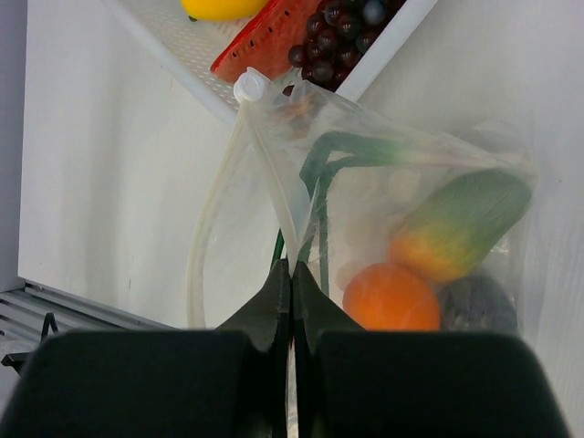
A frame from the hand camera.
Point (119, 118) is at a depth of 50.6 cm.
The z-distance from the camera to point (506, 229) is 29.2 cm.
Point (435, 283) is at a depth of 27.9 cm.
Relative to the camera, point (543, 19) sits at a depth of 28.9 cm.
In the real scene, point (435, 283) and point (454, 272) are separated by 1.8 cm, point to point.
